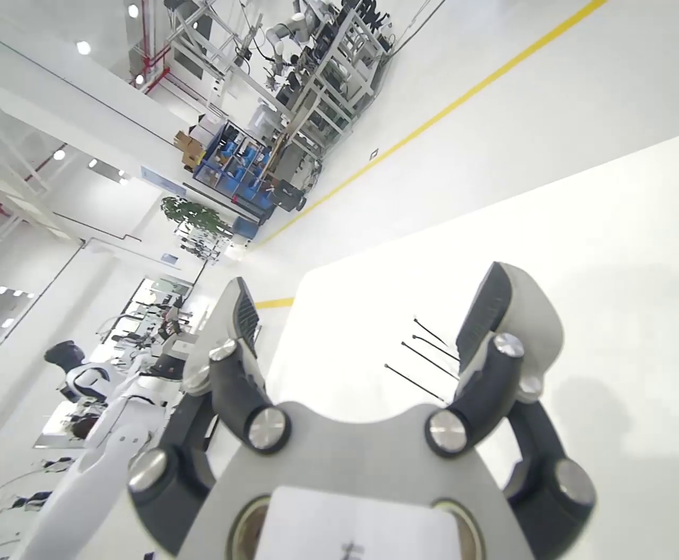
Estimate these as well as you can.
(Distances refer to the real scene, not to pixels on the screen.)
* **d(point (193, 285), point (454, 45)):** 7.1 metres
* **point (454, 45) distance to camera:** 2.3 metres
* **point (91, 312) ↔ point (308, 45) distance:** 6.9 metres
